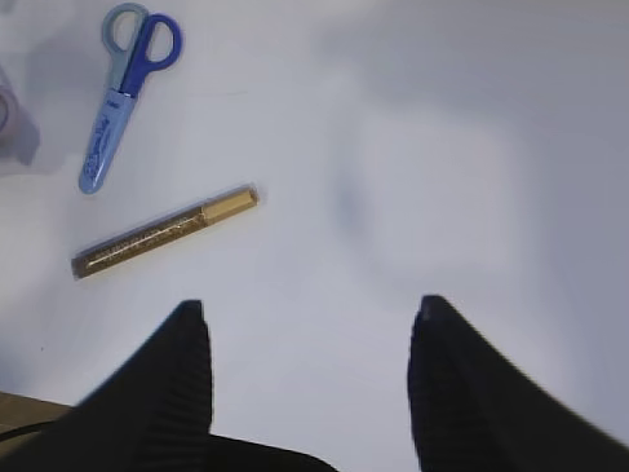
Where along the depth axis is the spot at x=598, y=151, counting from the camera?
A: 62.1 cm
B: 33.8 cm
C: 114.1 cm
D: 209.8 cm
B
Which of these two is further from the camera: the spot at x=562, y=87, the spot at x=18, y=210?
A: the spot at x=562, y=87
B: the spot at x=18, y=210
B
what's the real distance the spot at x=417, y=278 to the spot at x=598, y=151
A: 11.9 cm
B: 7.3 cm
A
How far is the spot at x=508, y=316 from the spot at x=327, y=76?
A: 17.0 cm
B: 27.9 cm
A
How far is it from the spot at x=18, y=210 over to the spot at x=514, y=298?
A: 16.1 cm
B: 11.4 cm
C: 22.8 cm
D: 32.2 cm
D
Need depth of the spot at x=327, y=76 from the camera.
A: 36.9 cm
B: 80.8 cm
A
